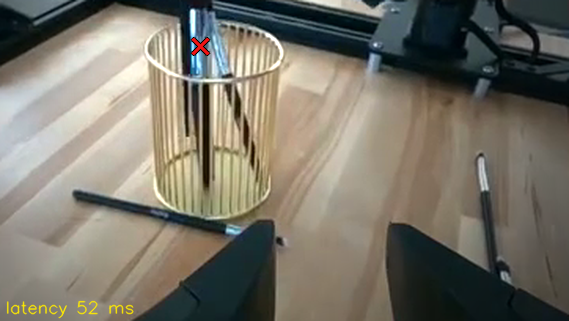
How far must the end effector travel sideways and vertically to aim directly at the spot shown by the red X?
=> left by 6.4 cm and up by 1.7 cm
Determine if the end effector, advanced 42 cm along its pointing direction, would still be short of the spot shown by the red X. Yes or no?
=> no
